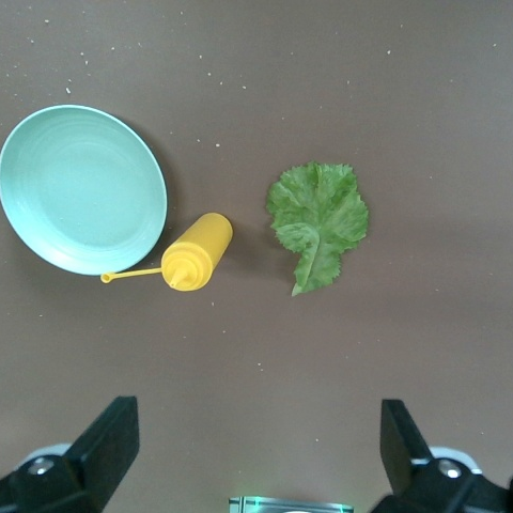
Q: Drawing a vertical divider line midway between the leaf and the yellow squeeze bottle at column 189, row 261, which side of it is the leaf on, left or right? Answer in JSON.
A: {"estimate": "right"}
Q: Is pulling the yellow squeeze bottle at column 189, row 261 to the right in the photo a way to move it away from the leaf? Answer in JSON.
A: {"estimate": "no"}
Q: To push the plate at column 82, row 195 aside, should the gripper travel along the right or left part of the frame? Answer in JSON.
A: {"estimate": "left"}
